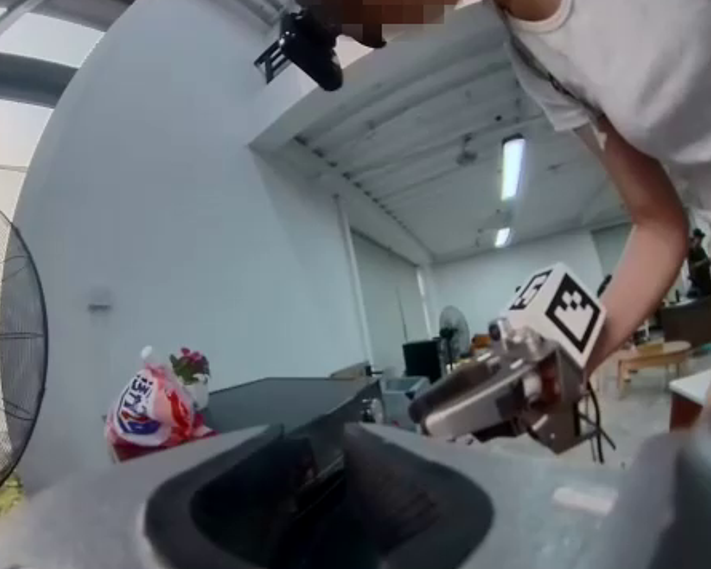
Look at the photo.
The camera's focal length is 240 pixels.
Operator: Say the depth of the spot at pixel column 83, row 299.
A: 1.541 m B: 0.503 m C: 0.880 m D: 2.699 m
Robot: B
Operator: Is the spot at pixel column 117, row 360 in excess of 0.2 m from the lens?
A: Yes B: No
Robot: A
Operator: The spot at pixel column 127, row 339 or the spot at pixel column 430, row 504, which one's closer?
A: the spot at pixel column 430, row 504 B: the spot at pixel column 127, row 339
Robot: A
Operator: Tell me the distance between the camera and the spot at pixel column 80, row 293.
A: 2.285 m B: 1.373 m C: 0.496 m D: 0.825 m
Robot: C
Operator: Which one is more in the foreground, the spot at pixel column 417, row 505 or the spot at pixel column 91, row 309?
A: the spot at pixel column 91, row 309 B: the spot at pixel column 417, row 505
Robot: B
Operator: what is distance between the spot at pixel column 430, row 504 and the spot at pixel column 117, row 360
A: 1.492 m B: 0.658 m C: 0.437 m D: 0.991 m
Robot: D
Operator: Now find how far the spot at pixel column 80, row 293 is from the spot at pixel column 83, row 299.
A: 0.026 m B: 0.044 m
Robot: A
